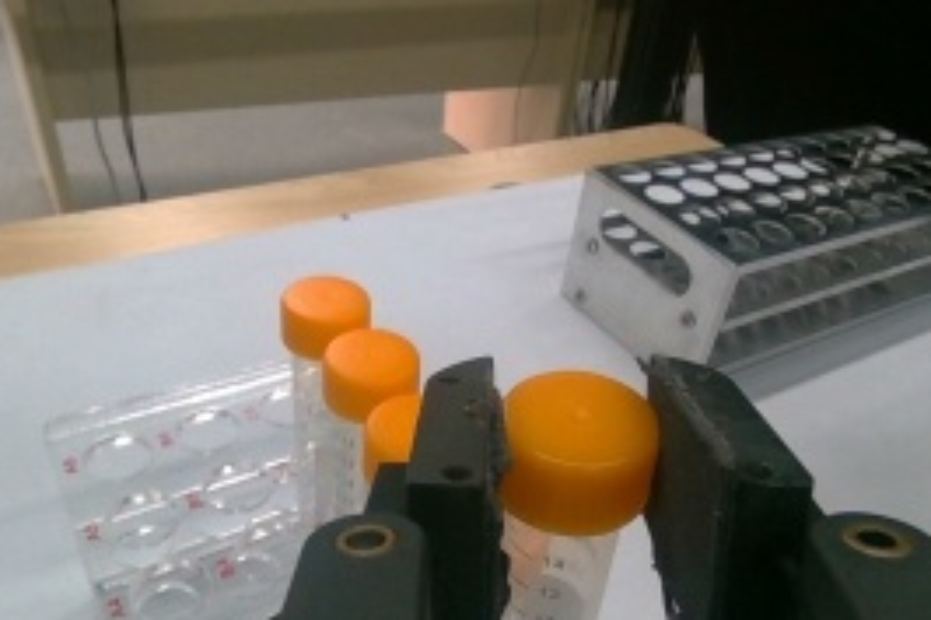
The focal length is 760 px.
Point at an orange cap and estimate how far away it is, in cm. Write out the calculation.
Pixel: (327, 302)
Edges: (281, 318), (369, 318)
Size in pixels = 369 − 281 = 88 px
True size ≈ 2.0 cm
Distance = focal length × true size / size in pixels = 760 × 2.0 / 88 = 17.3 cm
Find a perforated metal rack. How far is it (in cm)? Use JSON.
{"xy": [747, 246], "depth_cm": 33.1}
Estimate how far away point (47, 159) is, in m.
1.414
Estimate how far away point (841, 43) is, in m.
1.209
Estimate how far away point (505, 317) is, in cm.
40.1
